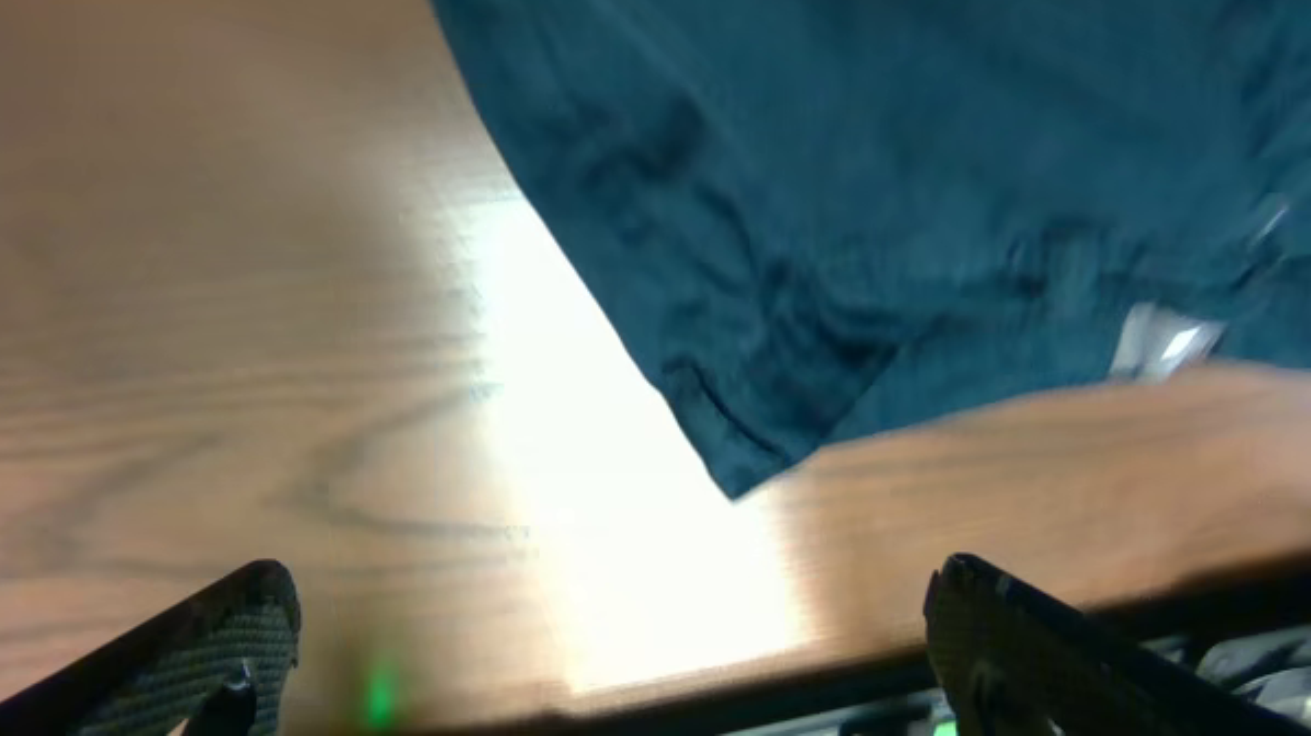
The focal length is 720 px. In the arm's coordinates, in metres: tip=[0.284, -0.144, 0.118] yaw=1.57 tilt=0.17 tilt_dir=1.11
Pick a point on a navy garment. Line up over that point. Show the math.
Navy garment: at (880, 156)
Where the gripper would land: (544, 235)
Error right in the picture ≈ 0.098 m
Error up in the picture ≈ 0.020 m
Picture right, in the arm's axes = (cos(yaw), sin(yaw)) = (cos(1.57), sin(1.57)) = (0.001, 1.000)
Picture up, in the arm's axes = (-sin(yaw), cos(yaw)) = (-1.000, 0.001)
Move = error right × picture right + error up × picture up = 0.098 × (0.001, 1.000) + 0.020 × (-1.000, 0.001) = (-0.020, 0.098) m
New position = tip + move = (0.284, -0.144) + (-0.020, 0.098) = (0.264, -0.046) m
Distance to move = √((-0.020)² + 0.098²) = 0.100 m
Lined up to begin with (within 0.02 m)? 0.100 ≥ 0.02, so no
